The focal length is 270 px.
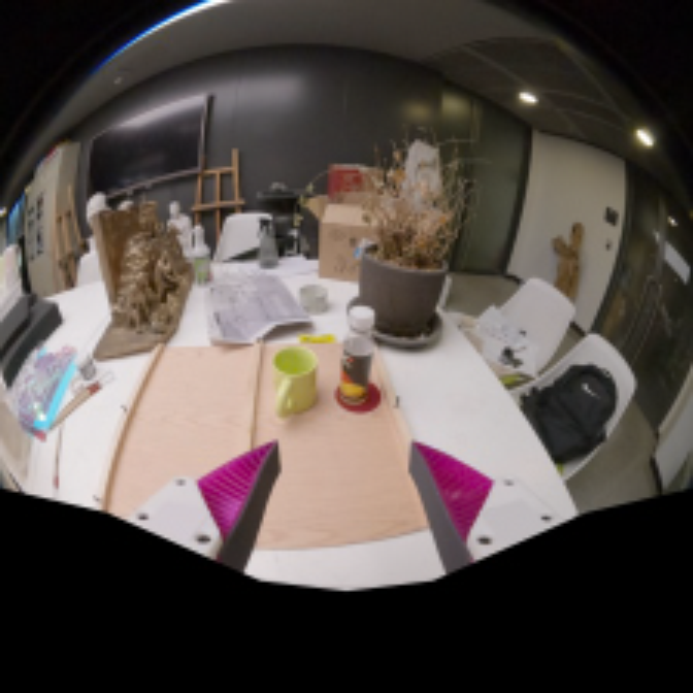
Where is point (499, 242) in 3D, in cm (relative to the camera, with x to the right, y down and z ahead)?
(224.5, -151.5, 334.2)

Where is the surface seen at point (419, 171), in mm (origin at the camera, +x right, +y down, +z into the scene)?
(608, -1485, 1910)

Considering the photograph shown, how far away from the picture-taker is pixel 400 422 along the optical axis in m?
0.468

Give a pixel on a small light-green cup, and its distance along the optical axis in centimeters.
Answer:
(295,378), 43.0 centimeters

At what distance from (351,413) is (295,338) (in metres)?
0.264

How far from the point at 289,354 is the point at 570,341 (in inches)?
133.69

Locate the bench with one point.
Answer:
[465,388]

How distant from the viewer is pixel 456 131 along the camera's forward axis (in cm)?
221.6

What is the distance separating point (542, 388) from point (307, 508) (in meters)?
0.999

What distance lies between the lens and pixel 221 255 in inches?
68.53

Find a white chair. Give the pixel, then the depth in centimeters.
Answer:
(533, 323), 120.0 centimeters

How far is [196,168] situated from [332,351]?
2.340 m

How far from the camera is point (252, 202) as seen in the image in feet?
7.073

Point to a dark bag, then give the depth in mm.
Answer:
(573, 409), 679 mm

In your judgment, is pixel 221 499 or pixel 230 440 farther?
pixel 230 440

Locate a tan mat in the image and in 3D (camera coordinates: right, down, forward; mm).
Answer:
(193, 419), at (-291, 139, 434)

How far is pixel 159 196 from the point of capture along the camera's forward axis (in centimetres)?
179.8

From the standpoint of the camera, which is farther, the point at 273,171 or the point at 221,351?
the point at 273,171

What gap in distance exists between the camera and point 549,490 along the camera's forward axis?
350mm

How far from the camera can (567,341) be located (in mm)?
2404

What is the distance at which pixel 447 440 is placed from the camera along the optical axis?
45.9 cm

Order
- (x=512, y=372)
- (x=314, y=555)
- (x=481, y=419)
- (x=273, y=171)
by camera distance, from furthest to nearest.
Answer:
(x=273, y=171) > (x=512, y=372) > (x=481, y=419) > (x=314, y=555)

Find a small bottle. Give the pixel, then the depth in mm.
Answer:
(360, 357), 438 mm
